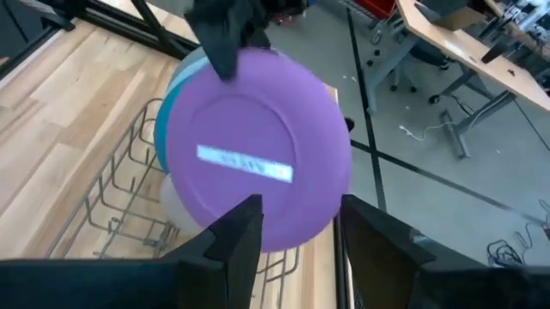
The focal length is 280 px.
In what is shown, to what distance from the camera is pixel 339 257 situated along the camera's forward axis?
595 millimetres

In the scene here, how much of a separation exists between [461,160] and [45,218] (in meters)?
3.18

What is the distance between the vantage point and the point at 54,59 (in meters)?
0.58

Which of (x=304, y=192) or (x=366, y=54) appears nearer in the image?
(x=304, y=192)

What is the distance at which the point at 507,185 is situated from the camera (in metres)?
2.84

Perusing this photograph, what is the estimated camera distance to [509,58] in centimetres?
263.6

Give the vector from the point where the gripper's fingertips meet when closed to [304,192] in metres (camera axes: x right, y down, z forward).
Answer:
(0.013, 0.012, 0.123)

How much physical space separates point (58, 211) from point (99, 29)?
47.5 cm

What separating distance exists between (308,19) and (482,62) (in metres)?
1.73

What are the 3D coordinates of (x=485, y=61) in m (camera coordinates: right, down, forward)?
(1.691, -0.766, 2.211)

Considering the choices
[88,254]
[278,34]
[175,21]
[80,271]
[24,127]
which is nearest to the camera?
[80,271]

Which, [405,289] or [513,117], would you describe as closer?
[405,289]

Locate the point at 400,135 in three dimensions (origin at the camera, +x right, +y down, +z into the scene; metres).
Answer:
(1.129, -0.191, 2.522)

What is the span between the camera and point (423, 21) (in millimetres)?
2112

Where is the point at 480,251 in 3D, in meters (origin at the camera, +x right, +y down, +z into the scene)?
(1.563, 0.733, 2.095)

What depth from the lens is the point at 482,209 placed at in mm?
2421

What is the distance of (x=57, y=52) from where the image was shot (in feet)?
1.94

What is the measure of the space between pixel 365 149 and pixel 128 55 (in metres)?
1.87

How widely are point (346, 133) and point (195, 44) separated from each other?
0.68 meters

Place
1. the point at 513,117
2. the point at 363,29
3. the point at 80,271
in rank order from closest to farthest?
the point at 80,271
the point at 363,29
the point at 513,117

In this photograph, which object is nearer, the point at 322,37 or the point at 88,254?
the point at 88,254

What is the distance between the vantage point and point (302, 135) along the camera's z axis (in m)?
0.22

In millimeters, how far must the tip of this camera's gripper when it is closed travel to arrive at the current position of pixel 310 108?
122

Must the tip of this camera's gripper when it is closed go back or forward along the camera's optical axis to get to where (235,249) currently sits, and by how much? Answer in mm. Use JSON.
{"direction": "back", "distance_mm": 46}

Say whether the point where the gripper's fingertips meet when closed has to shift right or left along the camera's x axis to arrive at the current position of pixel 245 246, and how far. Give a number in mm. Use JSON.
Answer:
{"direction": "left", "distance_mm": 19}

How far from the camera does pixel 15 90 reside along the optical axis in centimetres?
51.1

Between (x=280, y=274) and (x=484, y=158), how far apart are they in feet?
10.86
